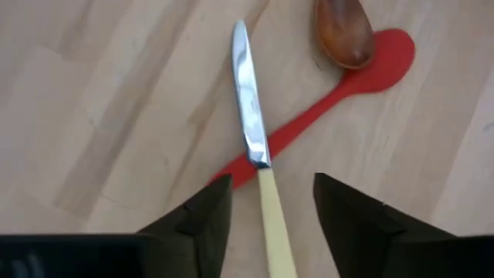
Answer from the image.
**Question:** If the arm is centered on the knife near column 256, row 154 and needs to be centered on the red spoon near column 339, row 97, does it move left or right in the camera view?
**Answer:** right

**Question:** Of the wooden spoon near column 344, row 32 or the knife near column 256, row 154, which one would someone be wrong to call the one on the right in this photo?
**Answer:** the knife

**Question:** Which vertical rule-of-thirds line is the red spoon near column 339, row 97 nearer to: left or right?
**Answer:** right

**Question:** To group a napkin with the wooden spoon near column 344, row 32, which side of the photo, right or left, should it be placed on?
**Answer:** right

